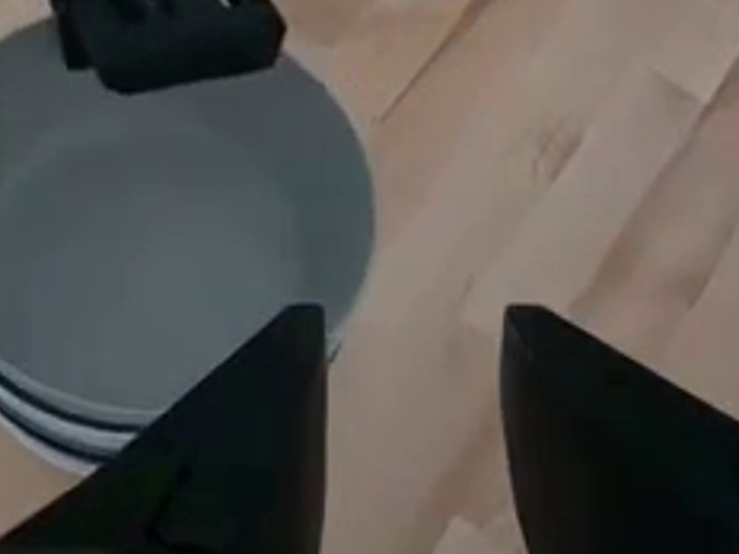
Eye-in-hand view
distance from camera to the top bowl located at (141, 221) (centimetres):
40.8
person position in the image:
no person in view
